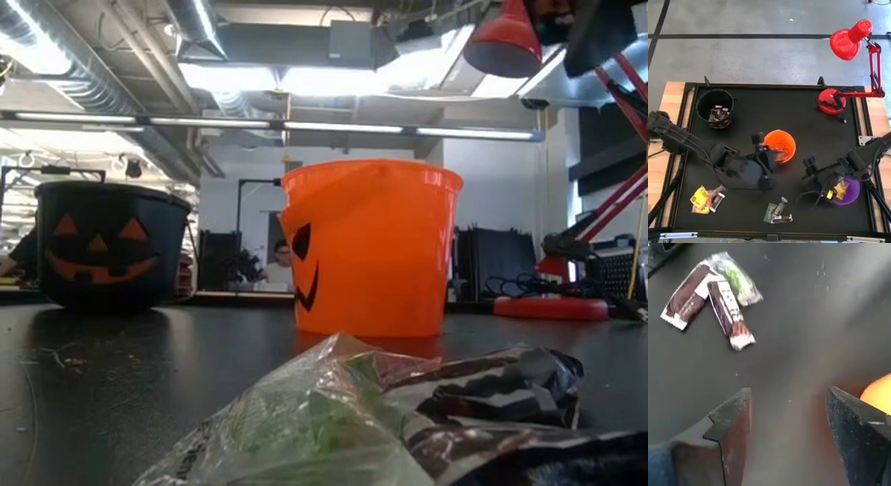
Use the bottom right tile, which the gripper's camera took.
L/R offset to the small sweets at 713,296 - Left by 7.2 centimeters
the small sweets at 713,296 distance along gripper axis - 16.3 centimeters
